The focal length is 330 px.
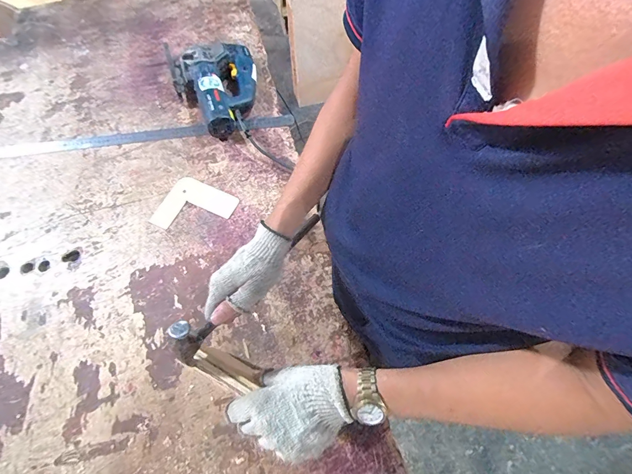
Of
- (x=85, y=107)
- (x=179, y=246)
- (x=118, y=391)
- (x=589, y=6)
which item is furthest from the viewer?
(x=85, y=107)

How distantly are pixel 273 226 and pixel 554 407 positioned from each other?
1.114 ft

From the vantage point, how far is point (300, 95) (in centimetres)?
153.5

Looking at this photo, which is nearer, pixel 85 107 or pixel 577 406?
pixel 577 406

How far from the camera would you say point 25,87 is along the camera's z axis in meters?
0.85

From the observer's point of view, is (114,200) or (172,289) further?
(114,200)

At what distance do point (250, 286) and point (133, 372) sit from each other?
32.1 centimetres

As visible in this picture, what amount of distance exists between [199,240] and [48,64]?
71.2 centimetres

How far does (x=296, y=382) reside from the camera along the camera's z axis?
0.37m

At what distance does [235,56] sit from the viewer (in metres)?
0.76

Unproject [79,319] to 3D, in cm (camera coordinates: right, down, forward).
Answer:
(-42.0, 14.7, 58.8)

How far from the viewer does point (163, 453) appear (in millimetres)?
507

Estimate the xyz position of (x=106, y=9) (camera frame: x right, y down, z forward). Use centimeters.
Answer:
(-56.7, -61.5, 89.3)

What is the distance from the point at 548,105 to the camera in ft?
0.46

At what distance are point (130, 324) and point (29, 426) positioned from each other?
0.20 metres

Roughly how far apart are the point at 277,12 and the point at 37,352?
6.488ft

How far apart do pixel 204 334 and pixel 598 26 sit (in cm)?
41.0

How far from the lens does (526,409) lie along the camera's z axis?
29.9 centimetres

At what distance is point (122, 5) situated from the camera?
89.2 centimetres

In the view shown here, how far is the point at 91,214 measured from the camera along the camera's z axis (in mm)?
666

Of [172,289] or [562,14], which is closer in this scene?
[562,14]

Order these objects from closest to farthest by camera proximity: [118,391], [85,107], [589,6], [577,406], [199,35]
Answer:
[589,6]
[577,406]
[118,391]
[85,107]
[199,35]

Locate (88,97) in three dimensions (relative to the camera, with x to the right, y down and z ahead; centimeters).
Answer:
(-53.1, -32.5, 76.9)
